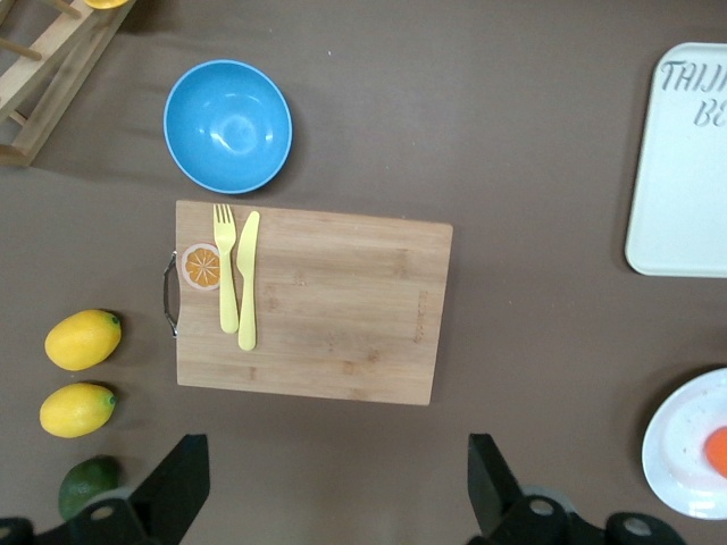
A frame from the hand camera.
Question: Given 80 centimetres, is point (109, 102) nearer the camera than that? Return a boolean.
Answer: True

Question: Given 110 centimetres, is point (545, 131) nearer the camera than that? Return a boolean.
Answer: True

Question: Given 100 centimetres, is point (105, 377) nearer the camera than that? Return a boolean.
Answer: True

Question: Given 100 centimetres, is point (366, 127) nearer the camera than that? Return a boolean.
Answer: True

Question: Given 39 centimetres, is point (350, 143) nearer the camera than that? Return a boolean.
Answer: False

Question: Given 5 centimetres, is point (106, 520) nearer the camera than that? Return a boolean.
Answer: False

